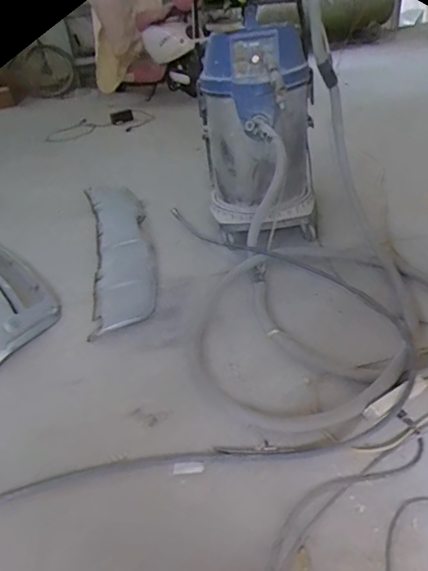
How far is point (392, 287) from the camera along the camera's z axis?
1.268 metres

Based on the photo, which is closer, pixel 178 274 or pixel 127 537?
pixel 127 537

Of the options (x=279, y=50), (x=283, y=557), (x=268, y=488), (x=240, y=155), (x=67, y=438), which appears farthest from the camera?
(x=240, y=155)

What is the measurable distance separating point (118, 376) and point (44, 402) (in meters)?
0.221

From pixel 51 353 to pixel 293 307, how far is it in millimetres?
711

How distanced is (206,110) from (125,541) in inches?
52.91

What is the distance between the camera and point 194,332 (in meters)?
1.233

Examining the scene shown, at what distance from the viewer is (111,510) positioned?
2.861 ft

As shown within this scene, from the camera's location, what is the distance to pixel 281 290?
1.331 metres

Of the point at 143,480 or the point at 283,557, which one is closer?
the point at 283,557

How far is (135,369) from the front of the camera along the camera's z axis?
119.9cm

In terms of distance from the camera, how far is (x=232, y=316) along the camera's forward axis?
4.123 ft

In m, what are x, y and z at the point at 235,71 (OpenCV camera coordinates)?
(0.066, -0.644, 1.315)

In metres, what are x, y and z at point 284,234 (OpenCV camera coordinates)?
(0.242, -0.176, 1.500)

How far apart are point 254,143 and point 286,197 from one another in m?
0.215

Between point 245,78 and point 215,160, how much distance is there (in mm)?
370

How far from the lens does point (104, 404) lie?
46.94 inches

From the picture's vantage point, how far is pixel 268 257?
1.427m

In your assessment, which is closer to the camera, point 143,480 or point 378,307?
point 143,480

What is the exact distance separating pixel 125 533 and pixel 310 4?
1.478m

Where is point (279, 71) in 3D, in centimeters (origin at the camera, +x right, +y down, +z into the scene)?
(19.7, -64.8, 131.9)

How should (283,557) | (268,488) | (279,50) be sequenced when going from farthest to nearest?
(279,50)
(268,488)
(283,557)

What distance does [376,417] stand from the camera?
0.934m
